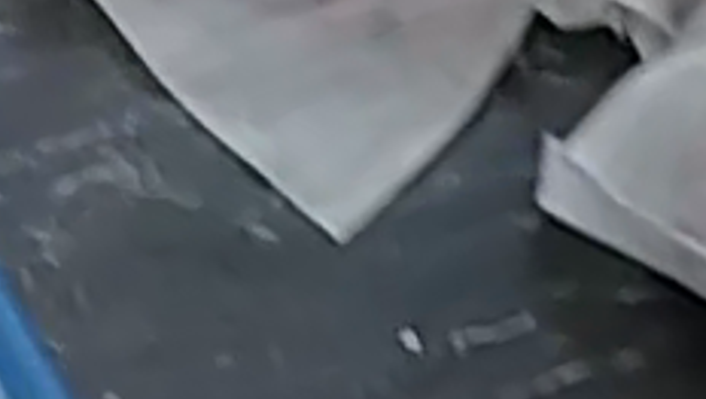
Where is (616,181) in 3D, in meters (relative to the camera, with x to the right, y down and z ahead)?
(0.105, -0.008, 0.718)

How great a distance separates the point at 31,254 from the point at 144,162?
6.4 centimetres

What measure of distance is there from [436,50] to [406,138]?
41 mm

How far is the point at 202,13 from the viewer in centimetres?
76.7

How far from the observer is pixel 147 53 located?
2.529 feet

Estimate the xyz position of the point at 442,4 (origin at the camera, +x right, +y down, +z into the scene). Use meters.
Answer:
(0.039, -0.085, 0.764)

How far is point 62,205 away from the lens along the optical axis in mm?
751

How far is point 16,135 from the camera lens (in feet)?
2.499

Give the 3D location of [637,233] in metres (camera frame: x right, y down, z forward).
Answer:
(0.113, 0.013, 0.720)

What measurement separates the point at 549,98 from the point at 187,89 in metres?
0.160

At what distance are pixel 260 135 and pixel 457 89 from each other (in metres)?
0.088

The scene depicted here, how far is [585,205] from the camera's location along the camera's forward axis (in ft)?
2.402

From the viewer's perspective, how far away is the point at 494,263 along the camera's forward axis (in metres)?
0.749

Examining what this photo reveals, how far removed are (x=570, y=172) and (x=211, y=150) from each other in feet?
0.506

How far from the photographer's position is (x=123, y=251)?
73.8 centimetres

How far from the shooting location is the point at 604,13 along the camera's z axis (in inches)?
31.10

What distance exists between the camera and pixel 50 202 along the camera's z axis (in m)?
0.751

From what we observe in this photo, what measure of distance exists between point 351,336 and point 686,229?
0.460 ft
